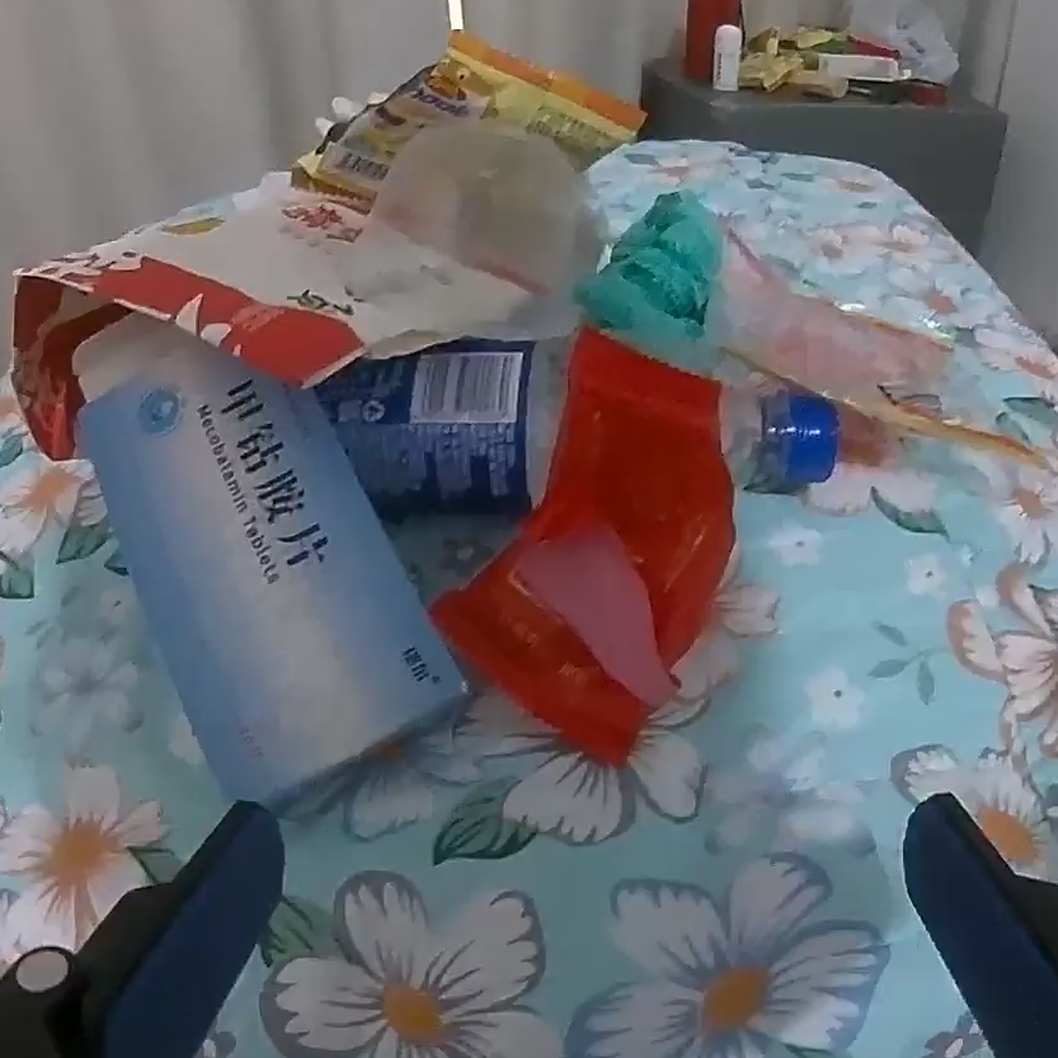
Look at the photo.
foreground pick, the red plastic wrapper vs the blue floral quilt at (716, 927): The blue floral quilt.
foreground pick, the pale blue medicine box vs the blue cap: The pale blue medicine box.
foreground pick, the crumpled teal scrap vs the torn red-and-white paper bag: The torn red-and-white paper bag.
